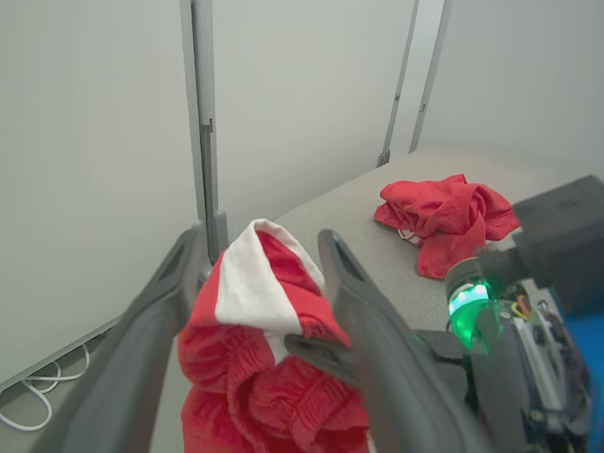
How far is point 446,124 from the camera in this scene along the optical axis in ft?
4.623

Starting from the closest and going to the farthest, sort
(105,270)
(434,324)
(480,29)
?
(434,324) → (105,270) → (480,29)

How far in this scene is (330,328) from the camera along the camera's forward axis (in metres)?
0.151

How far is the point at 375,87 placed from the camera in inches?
52.08

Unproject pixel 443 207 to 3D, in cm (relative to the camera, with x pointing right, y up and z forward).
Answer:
(19.8, 2.7, 45.3)

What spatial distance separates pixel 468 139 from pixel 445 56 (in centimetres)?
36.2

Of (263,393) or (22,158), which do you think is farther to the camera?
(22,158)

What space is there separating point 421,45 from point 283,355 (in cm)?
153.8

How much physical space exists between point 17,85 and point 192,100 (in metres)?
0.326

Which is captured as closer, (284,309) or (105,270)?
(284,309)

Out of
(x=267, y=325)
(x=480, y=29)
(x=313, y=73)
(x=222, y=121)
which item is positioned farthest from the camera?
(x=480, y=29)

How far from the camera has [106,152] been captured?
0.556 m

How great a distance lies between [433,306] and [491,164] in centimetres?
75.9

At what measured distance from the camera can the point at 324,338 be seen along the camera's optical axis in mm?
155

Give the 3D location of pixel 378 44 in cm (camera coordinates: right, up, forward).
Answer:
(30.0, 71.3, 120.8)

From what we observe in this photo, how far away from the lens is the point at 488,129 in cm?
130.5

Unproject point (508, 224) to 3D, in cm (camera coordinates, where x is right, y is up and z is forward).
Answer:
(29.7, 0.4, 46.9)

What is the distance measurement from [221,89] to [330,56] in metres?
0.468

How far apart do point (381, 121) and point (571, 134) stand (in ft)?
2.302

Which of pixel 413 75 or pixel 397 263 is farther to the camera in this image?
pixel 413 75

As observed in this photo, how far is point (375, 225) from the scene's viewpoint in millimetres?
603

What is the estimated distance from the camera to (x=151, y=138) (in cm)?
62.1

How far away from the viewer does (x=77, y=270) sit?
1.937 feet
